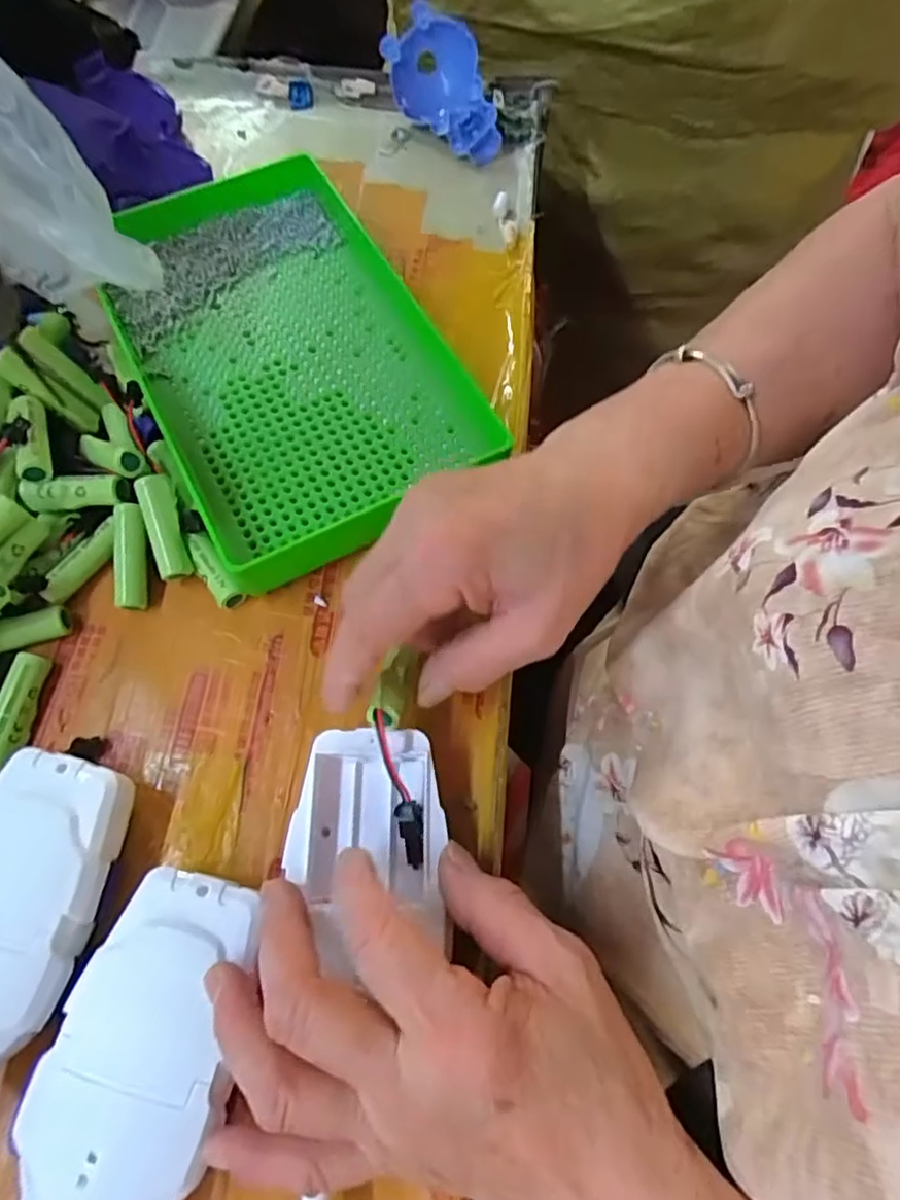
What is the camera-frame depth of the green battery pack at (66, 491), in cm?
31.6
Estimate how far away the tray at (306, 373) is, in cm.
35.8
